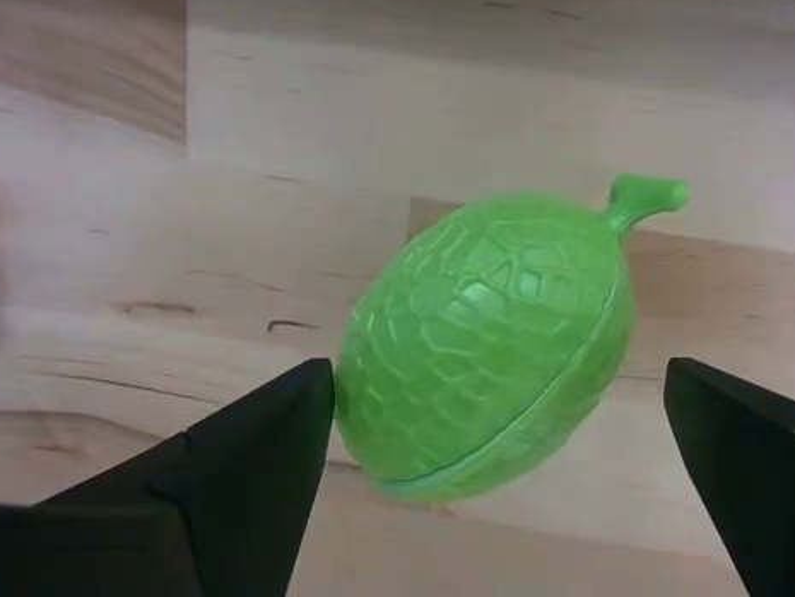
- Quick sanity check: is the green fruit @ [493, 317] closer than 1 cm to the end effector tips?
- no
